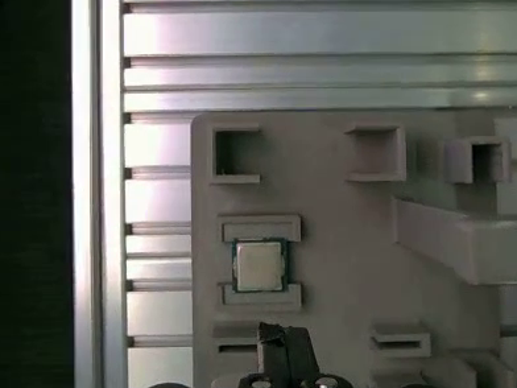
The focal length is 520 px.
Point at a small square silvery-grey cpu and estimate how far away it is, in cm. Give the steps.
Location: (260, 260)
Endpoints: (234, 265), (286, 265)
Apparent span = 286 - 234 = 52 px
Physical span ≈ 3.6 cm
Depth = focal length · physical span / apparent span = 520 · 3.6 / 52 = 36.0 cm
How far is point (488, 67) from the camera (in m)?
0.382
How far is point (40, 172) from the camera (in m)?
1.227
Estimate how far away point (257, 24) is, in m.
0.380
